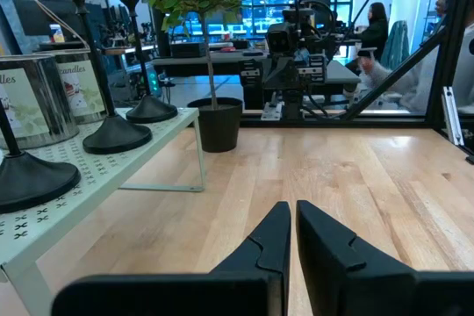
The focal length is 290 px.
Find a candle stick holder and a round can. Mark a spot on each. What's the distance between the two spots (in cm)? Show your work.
Candle stick holder: at (30, 180), depth ≈ 20.5 cm
Round can: at (26, 77), depth ≈ 28.2 cm
Offset across the image ≈ 11.9 cm
Depth offset = 28.2 - 20.5 = 7.7 cm
Total distance = √(offset across the image² + depth offset²) = √(11.9² + 7.7²) = 14.2 cm
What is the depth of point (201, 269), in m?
0.325
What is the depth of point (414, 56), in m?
0.680
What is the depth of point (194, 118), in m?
0.421
